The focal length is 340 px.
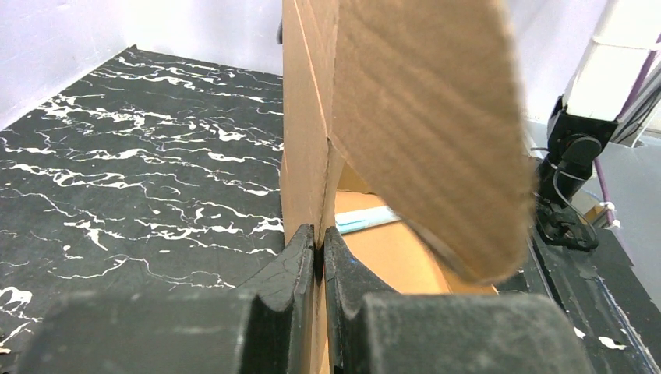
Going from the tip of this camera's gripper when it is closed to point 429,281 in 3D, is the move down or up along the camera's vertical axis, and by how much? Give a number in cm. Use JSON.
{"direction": "down", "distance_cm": 8.4}

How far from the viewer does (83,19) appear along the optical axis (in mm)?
565

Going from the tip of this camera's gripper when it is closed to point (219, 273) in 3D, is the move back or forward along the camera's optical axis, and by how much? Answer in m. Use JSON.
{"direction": "forward", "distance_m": 0.196}

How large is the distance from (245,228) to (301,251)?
0.987ft

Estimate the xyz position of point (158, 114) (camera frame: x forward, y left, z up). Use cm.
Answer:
(53.1, 26.3, 12.0)

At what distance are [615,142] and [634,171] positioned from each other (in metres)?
0.104

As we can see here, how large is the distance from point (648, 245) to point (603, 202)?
0.080m

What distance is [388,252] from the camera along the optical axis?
39.5cm

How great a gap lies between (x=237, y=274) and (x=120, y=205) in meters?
0.169

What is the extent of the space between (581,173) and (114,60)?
0.809 metres

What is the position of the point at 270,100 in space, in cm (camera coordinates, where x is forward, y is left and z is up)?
(61.6, 9.8, 16.5)

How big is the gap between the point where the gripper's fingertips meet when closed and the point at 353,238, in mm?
259

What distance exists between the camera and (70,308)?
0.032m

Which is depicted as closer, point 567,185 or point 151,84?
point 567,185

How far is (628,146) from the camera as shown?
2.264 feet

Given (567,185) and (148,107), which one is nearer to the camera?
(567,185)

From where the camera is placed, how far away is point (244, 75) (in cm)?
67.0

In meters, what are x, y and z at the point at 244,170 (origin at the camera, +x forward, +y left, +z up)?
(0.466, 0.111, 0.028)

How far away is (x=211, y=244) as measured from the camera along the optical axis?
0.370 meters

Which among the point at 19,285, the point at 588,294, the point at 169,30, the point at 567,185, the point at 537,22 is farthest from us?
the point at 169,30

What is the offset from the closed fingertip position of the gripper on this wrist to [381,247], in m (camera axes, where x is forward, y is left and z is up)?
(0.249, -0.070, -0.050)

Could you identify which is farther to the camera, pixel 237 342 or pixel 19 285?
pixel 19 285

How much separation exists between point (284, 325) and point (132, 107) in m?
0.596

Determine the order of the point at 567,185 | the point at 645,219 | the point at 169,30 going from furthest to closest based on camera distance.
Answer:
1. the point at 169,30
2. the point at 645,219
3. the point at 567,185

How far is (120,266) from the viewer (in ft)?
1.099

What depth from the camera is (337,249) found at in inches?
4.26

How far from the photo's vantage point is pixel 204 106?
0.569 meters
